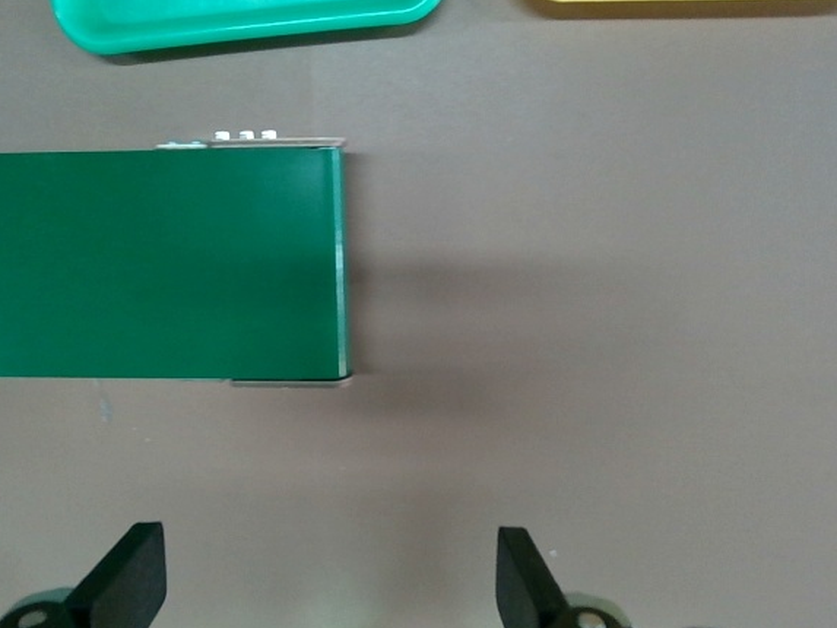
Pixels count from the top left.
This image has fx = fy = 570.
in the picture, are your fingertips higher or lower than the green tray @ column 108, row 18 The fingertips are lower in the picture.
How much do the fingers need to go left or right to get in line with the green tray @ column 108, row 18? From here, 16.5 centimeters left.
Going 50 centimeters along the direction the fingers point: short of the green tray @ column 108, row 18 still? No
